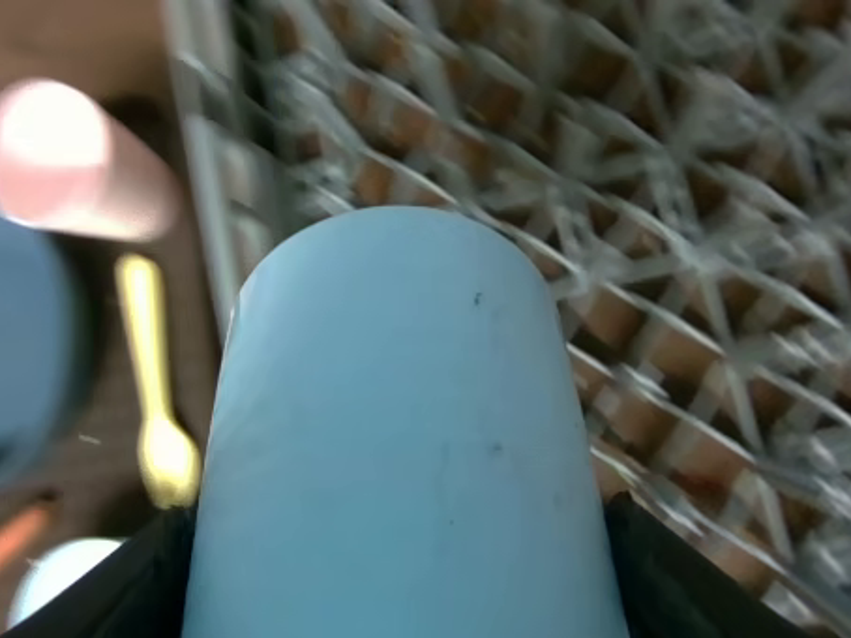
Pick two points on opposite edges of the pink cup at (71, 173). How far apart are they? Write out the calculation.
Physical size ≈ 7.1 cm
Edges: (27, 227), (115, 122)
Size in the image = √((115 − 27)² + (227 − 122)²) = 137 px
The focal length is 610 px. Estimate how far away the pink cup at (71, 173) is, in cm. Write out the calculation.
Distance = focal length × physical size / size in the image = 610 × 7.1 / 137 = 31.6 cm
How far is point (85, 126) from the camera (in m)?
0.32
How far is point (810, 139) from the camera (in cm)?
28.8
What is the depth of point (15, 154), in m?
0.33
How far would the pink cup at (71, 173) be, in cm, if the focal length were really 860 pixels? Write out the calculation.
Distance = focal length × physical size / size in the image = 860 × 7.1 / 137 = 44.6 cm
